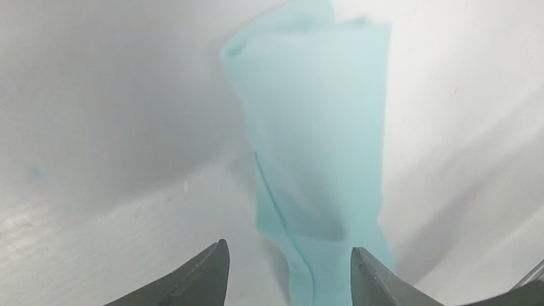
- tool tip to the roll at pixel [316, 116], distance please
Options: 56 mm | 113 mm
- 56 mm
